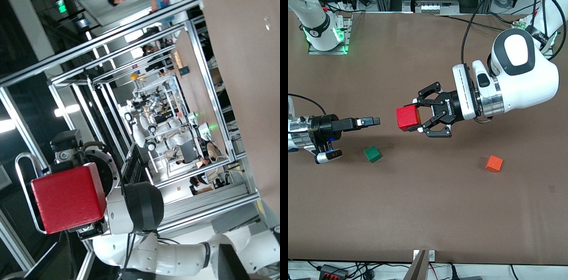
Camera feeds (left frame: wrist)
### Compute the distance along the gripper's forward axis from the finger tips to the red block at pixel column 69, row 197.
11.9 centimetres forward.

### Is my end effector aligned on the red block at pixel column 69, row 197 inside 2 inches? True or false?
False.

